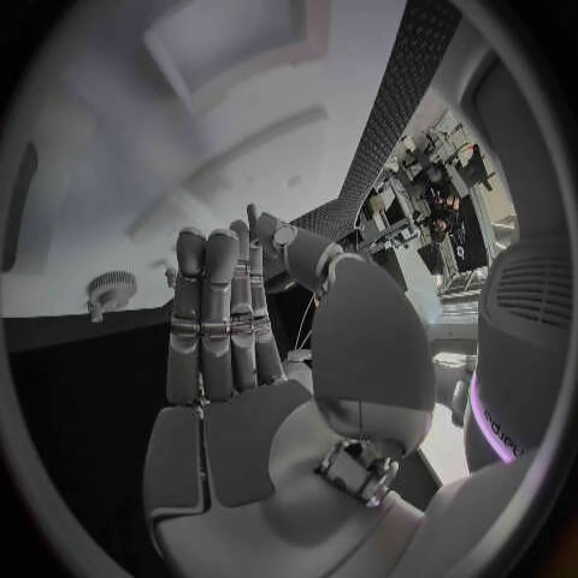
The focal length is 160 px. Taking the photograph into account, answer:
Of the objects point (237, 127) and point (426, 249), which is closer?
point (237, 127)

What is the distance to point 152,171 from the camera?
7.1cm

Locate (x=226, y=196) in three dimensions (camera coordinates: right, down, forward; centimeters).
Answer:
(-5.2, -6.5, 13.0)

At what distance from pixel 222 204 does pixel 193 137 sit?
65mm

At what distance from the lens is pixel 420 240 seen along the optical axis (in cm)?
226.8

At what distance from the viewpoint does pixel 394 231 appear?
3.407ft

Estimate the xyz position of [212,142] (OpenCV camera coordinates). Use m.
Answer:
(-0.046, -0.075, 0.081)

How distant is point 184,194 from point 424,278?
3.478m

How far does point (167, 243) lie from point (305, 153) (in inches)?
6.03

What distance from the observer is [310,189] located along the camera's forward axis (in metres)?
0.188

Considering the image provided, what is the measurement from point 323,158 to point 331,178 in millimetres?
49

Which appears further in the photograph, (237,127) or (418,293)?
(418,293)

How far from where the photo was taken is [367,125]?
120 mm

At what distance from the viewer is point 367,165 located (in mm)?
193

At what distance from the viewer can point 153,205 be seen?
0.092m

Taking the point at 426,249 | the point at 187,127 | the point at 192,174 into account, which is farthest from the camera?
the point at 426,249

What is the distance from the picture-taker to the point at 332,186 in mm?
206

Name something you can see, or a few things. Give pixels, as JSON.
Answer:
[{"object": "gear", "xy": [110, 290]}]
